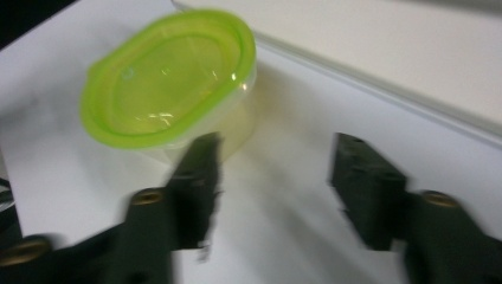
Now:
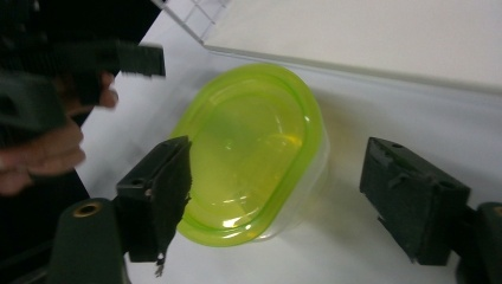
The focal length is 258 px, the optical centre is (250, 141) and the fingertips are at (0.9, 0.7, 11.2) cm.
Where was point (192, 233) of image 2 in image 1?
[92, 129]
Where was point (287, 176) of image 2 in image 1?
[202, 103]
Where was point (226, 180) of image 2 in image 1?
[151, 97]
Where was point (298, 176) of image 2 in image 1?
[211, 106]
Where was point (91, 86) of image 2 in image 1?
out of view
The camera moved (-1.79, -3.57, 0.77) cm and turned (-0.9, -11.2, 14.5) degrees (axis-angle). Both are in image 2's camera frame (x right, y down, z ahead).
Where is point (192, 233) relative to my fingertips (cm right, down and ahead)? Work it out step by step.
Same point in image 1: (92, 129)
Lens distortion: small
With the camera's turn undone = (92, 129) rotated by (0.9, 11.2, -14.5) degrees = (156, 157)
Parallax in y = 157 - 233 = -76 px
Pixels from centre = 157 - 141 = 16 px
Depth = (focal length * move down - pixels from centre * move ahead) / parallax = (258 * (-3.57) - 16 * 0.77) / (-76) = (-921.06 - 12.32) / (-76) = -933.38 / (-76) = 12.3 cm
Right of the camera = (x - centre x) * depth / focal length = (192 - 250) * 12.3 / 258 = -2.8 cm
Down from the camera = (y - centre y) * depth / focal length = (233 - 141) * 12.3 / 258 = 4.4 cm
Offset = (right, down, depth) - fingertips = (-2.8, 4.4, 12.3) - (0.9, 0.7, 11.2) = (-3.7, 3.7, 1.1) cm
Between the fingers? no
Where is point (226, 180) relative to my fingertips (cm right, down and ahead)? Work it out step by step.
Same point in image 1: (151, 97)
Lens distortion: small
With the camera's turn undone = (151, 97) rotated by (0.9, 11.2, -14.5) degrees = (197, 114)
Parallax in y = 114 - 180 = -66 px
Pixels from centre = 114 - 141 = -27 px
Depth = (focal length * move down - pixels from centre * move ahead) / parallax = (258 * (-3.57) - (-27) * 0.77) / (-66) = (-921.06 - (-20.79)) / (-66) = -900.27 / (-66) = 13.6 cm
Right of the camera = (x - centre x) * depth / focal length = (226 - 250) * 13.6 / 258 = -1.3 cm
Down from the camera = (y - centre y) * depth / focal length = (180 - 141) * 13.6 / 258 = 2.1 cm
Offset = (right, down, depth) - fingertips = (-1.3, 2.1, 13.6) - (0.9, 0.7, 11.2) = (-2.2, 1.4, 2.4) cm
Between the fingers? no
